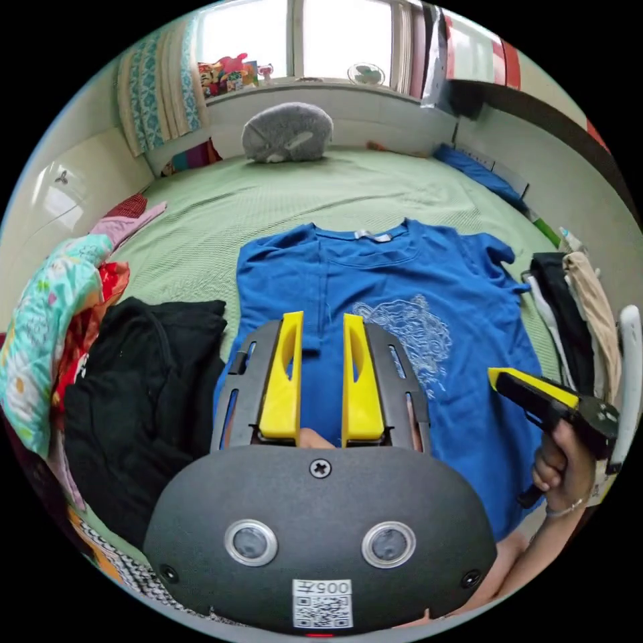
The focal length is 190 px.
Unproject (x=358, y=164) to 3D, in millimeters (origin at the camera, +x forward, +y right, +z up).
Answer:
(712, 161, 783)

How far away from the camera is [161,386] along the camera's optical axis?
16.0 centimetres

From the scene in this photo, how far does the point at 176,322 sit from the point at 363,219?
420 millimetres

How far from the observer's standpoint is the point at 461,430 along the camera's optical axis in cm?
18.0

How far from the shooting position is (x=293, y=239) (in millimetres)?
317

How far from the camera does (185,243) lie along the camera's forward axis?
0.372 m

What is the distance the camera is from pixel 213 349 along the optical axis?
0.691 feet

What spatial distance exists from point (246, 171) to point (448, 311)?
3.300 ft

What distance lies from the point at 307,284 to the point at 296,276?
0.076ft

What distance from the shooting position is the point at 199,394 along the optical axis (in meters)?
0.173

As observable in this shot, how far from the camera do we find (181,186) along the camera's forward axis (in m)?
0.709

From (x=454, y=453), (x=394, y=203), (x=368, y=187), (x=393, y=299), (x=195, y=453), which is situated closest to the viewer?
(x=195, y=453)

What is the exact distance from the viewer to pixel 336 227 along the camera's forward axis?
36.4 cm

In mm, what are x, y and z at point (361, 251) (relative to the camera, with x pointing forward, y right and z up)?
(312, 64, 128)

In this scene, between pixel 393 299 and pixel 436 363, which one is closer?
pixel 436 363

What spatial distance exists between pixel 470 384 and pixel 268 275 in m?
0.340

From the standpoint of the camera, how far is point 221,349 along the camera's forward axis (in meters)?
0.221

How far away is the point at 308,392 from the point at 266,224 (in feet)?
1.209

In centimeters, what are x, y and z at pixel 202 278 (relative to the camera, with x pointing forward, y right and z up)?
(29.5, -22.5, 8.3)

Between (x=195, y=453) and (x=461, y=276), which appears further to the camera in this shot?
(x=461, y=276)

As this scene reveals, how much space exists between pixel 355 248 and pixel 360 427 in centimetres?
31.2

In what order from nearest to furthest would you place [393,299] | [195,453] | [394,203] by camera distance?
[195,453], [393,299], [394,203]

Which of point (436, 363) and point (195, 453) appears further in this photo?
point (436, 363)
